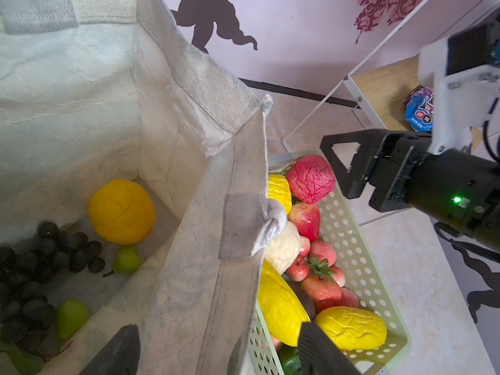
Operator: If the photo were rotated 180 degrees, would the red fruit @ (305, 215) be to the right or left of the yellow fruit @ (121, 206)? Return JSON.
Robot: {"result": "left"}
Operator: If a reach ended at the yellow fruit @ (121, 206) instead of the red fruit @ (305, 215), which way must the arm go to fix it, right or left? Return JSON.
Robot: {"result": "right"}
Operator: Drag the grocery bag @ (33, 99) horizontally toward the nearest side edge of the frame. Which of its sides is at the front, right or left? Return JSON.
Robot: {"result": "left"}
